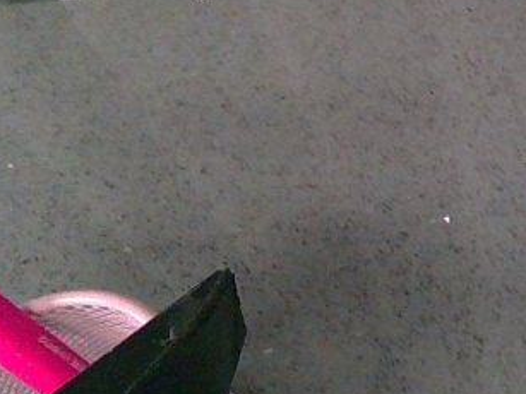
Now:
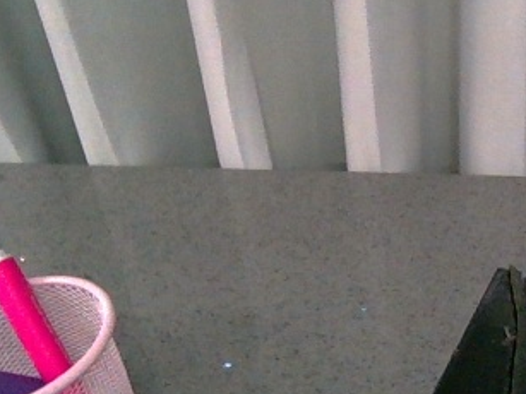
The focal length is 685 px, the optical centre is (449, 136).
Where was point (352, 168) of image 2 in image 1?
out of view
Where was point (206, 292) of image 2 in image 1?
[278, 191]
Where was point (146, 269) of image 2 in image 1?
[186, 163]
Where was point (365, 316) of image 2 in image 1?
[510, 209]
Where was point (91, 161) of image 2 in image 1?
out of view
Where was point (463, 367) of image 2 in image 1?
on the gripper
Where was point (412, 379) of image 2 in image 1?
out of view
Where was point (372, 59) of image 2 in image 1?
out of view
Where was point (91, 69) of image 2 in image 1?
out of view
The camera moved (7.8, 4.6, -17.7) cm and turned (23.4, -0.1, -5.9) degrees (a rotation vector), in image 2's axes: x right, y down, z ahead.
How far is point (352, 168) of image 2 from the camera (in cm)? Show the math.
In image 1: out of view, so can't triangulate
Depth by eye: about 65.6 cm
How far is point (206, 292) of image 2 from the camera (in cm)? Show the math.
In image 1: (278, 191)
Lens distortion: small
Corrected for the turn = (278, 191) rotated by (-23.4, 0.1, 5.9) degrees = (237, 478)
Shift in y = 478 - 292 = 186 px
Pixels from centre = 478 - 136 = 342 px
Depth = (focal length * move down - pixels from centre * move ahead) / shift = (685 * 4.6 - 342 * (-17.7)) / 186 = (3151 - (-6053.4)) / 186 = 9204.4 / 186 = 49.5 cm
